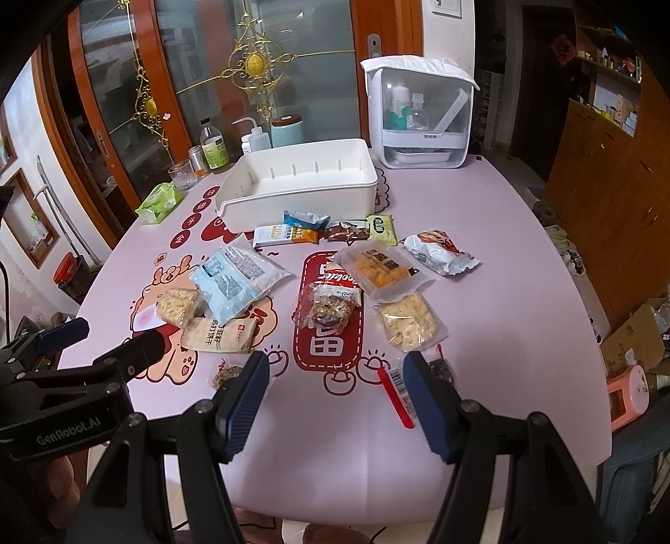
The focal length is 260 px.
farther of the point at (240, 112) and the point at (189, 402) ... point at (240, 112)
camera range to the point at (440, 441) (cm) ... 7.0
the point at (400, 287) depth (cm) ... 32.8
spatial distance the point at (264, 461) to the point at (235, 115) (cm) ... 91.1
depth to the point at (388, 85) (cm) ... 44.4
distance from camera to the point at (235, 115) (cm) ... 65.6
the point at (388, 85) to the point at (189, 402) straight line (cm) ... 72.2
